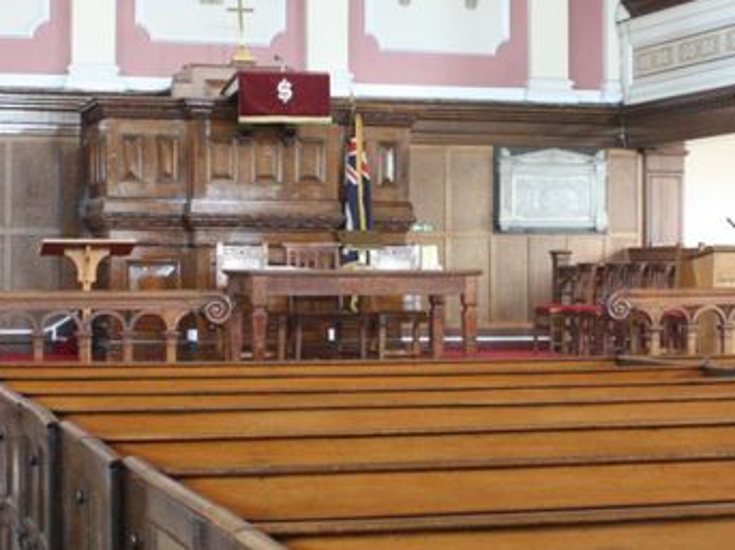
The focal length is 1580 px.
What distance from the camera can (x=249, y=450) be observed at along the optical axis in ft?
11.8

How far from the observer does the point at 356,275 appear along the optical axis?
922cm

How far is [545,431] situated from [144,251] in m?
8.45

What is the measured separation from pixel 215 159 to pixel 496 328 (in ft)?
11.4

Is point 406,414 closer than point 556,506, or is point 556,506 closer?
point 556,506

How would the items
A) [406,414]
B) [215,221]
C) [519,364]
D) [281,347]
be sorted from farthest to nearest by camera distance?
[215,221] → [281,347] → [519,364] → [406,414]

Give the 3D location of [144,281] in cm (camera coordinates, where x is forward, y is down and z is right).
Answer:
(1209, 4, -169)

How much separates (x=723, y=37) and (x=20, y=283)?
6.39 meters

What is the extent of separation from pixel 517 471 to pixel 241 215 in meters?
9.30

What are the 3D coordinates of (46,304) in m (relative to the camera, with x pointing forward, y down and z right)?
(8.57, 0.16, -1.73)

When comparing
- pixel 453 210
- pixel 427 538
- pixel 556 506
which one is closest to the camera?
pixel 427 538

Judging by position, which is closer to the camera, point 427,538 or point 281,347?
point 427,538

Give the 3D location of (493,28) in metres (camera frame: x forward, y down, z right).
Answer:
(14.81, -2.34, 1.20)

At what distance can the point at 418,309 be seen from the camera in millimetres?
10777

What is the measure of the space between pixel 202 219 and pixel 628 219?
4.67 meters

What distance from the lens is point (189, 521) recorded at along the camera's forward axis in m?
2.53

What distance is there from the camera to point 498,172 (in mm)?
14745

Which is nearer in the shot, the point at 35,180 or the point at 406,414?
the point at 406,414

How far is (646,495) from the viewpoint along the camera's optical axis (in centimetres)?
301

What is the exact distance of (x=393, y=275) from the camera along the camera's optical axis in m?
9.48

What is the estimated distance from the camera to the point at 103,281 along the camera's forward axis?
12.4 m

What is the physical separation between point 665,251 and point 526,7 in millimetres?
3288

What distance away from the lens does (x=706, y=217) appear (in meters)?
16.3
